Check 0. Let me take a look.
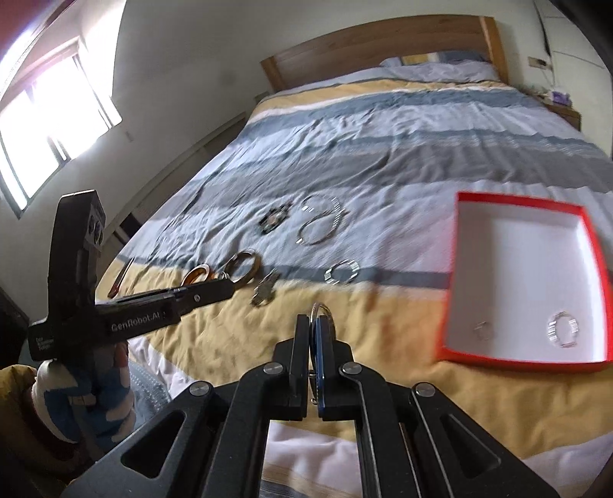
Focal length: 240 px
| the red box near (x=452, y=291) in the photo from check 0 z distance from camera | 22 centimeters |
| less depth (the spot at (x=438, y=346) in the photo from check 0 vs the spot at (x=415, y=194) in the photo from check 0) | The spot at (x=438, y=346) in the photo from check 0 |
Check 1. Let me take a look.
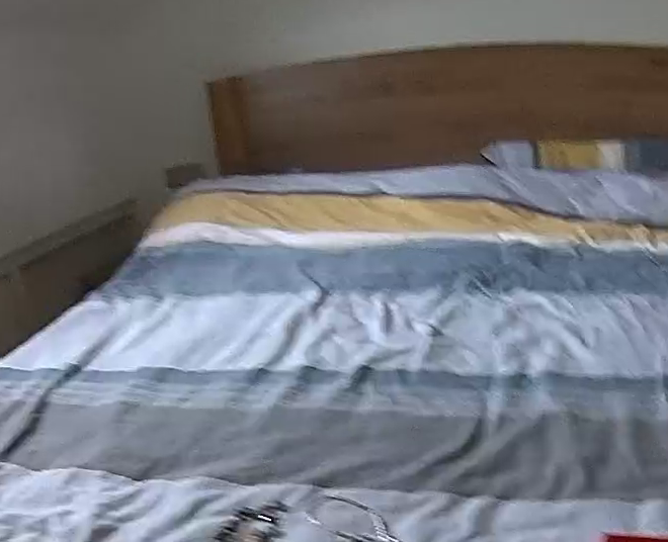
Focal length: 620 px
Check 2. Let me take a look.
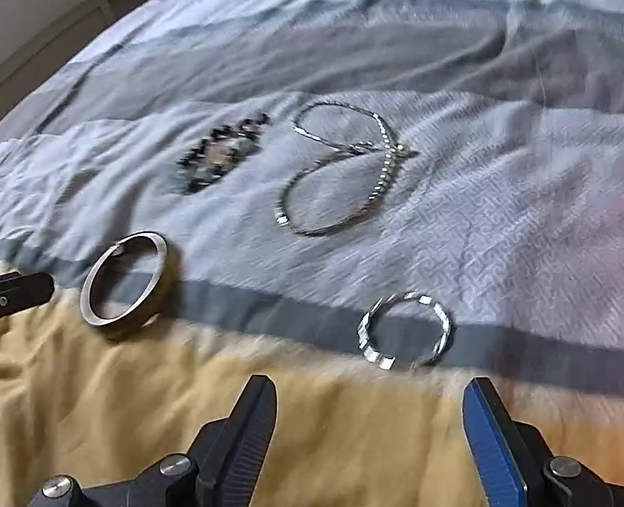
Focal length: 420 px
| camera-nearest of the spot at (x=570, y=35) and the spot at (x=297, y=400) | The spot at (x=297, y=400) |
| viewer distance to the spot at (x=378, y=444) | 15 centimeters |
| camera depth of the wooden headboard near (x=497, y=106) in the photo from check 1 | 186 centimeters |
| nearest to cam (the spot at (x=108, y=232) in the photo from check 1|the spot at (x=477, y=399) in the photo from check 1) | The spot at (x=477, y=399) in the photo from check 1 |
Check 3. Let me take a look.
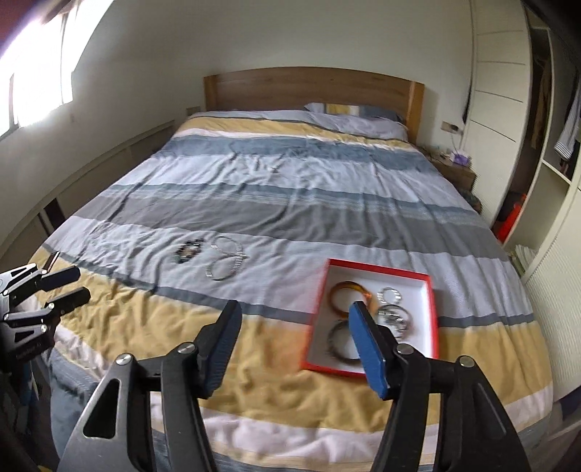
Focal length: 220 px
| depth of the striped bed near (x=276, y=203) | 63 centimeters |
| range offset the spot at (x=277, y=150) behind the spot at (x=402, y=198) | 34 centimeters |
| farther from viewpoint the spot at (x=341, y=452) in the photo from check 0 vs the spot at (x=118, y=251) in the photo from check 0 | The spot at (x=118, y=251) in the photo from check 0 |
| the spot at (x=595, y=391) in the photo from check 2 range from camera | 13 centimeters |
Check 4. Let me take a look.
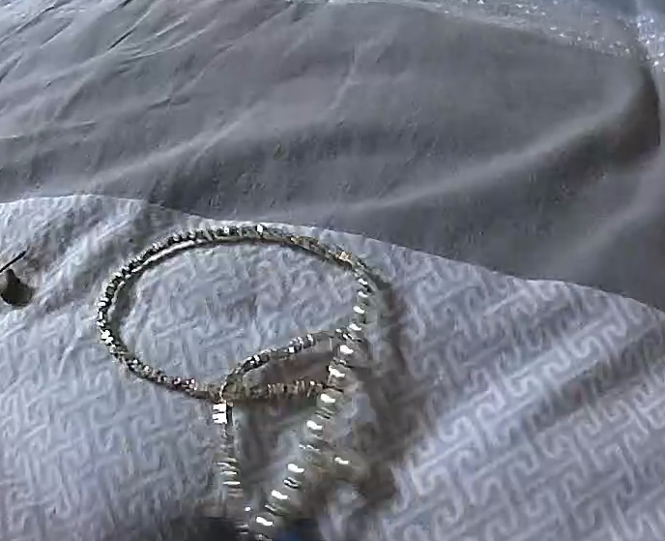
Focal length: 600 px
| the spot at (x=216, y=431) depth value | 12 centimeters |
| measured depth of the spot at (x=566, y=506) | 11 centimeters |
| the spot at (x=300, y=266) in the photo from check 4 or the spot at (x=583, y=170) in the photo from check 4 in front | The spot at (x=300, y=266) in the photo from check 4 |
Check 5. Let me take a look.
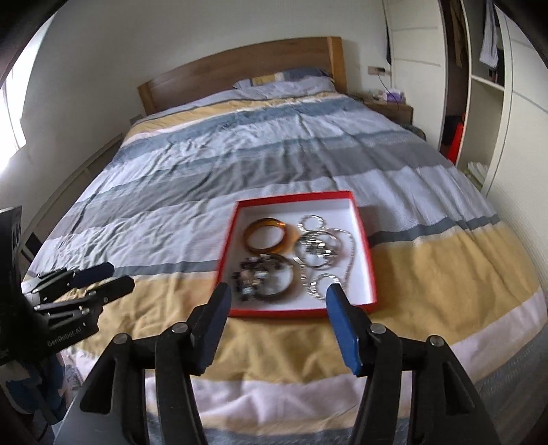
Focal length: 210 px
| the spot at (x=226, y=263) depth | 31 centimeters |
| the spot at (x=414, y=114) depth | 126 centimeters |
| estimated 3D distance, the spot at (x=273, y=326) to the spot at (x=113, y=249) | 44 centimeters |
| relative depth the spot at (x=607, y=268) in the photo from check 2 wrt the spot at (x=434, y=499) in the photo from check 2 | 4 centimeters |
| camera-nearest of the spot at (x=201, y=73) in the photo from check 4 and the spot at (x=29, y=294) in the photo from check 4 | The spot at (x=29, y=294) in the photo from check 4 |
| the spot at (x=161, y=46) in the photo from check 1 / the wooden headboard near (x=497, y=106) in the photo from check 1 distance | 122 centimeters |
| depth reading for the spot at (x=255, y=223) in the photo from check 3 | 56 centimeters |
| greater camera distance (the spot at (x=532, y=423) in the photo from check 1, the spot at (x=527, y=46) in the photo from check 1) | The spot at (x=527, y=46) in the photo from check 1 |
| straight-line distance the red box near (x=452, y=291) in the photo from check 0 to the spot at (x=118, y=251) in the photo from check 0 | 166 centimeters |
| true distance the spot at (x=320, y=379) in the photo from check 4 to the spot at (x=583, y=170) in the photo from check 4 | 11 centimeters |
